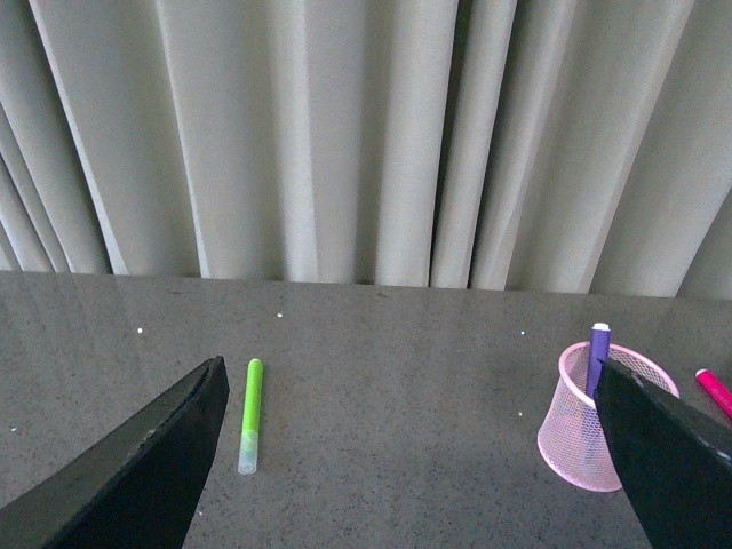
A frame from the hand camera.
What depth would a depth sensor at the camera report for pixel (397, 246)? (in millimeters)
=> about 633 mm
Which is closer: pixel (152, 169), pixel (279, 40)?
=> pixel (279, 40)
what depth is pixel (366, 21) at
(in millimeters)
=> about 498 mm
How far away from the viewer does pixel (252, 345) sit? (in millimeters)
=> about 535 mm
